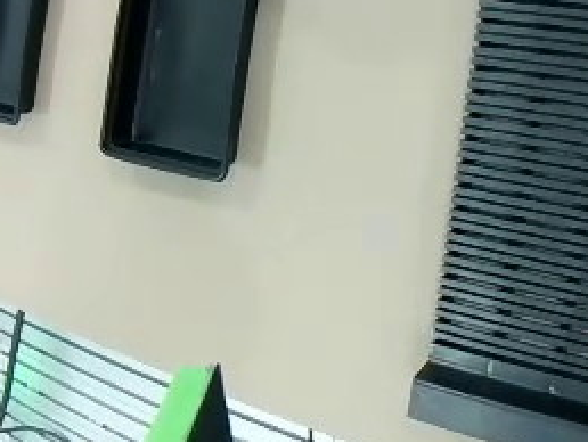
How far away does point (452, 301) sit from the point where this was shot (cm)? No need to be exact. 55
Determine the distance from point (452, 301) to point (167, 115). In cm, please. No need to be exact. 30
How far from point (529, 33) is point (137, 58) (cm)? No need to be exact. 35
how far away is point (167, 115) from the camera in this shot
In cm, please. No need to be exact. 70
